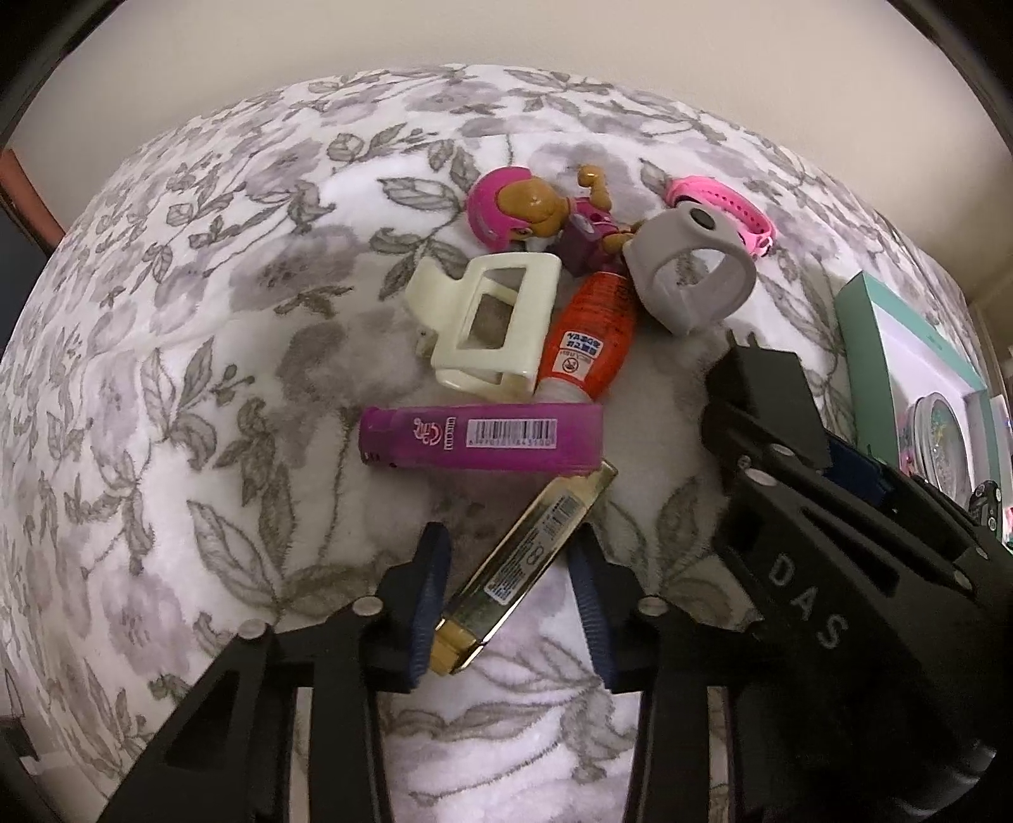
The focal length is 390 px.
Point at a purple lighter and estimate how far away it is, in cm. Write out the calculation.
Position in the image: (557, 438)
Opposite edges: (480, 404), (480, 469)
Span in the image = 469 - 404 = 65 px
Physical span ≈ 1.8 cm
Depth = focal length · physical span / span in the image = 390 · 1.8 / 65 = 10.8 cm
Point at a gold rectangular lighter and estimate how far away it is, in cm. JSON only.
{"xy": [476, 613], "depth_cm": 9.5}
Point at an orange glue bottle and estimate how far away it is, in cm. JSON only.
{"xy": [589, 341], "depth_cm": 12.7}
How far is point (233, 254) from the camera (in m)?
0.164
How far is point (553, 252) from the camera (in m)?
0.155
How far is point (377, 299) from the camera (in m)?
0.152
